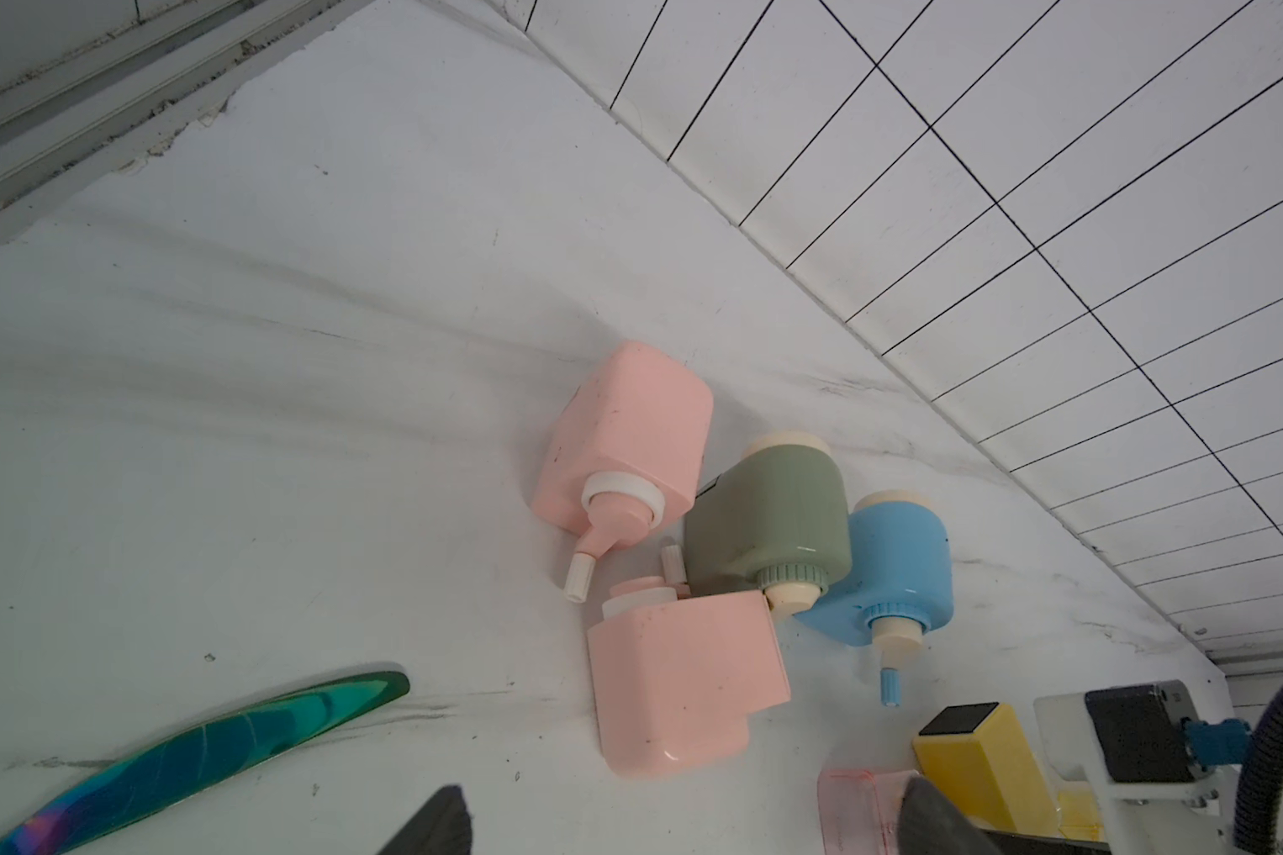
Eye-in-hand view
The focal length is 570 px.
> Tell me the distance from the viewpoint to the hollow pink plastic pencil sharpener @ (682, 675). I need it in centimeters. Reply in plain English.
Measured from the camera, the hollow pink plastic pencil sharpener @ (682, 675) is 23.3 cm away.
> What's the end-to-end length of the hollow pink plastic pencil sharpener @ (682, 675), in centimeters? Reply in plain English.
Tip to tip, the hollow pink plastic pencil sharpener @ (682, 675) measures about 8.7 cm.
